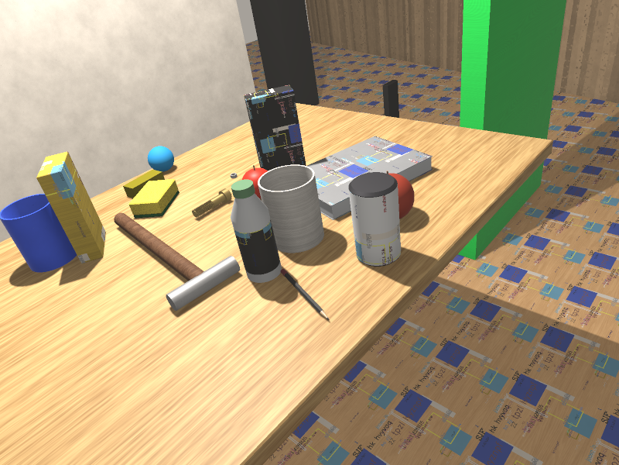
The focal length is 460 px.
Operator: Which has the lower depth value, the ball @ (160,159) or the book @ (360,163)?
Robot: the book
Operator: Range to the spot at pixel (469,149)?
Robot: 93.1 centimeters
Operator: What is the depth value of the mug @ (37,233)?
Robot: 75.2 centimeters
Operator: distance from camera to the spot at pixel (249,80)?
Robot: 143.6 centimeters
Operator: How much distance lies between the book @ (360,163) and the ball @ (160,159), point to point?
Robot: 45.5 centimeters
Operator: The spot at pixel (392,248) vs the spot at pixel (553,266), which is nearer the lens?
Robot: the spot at pixel (392,248)
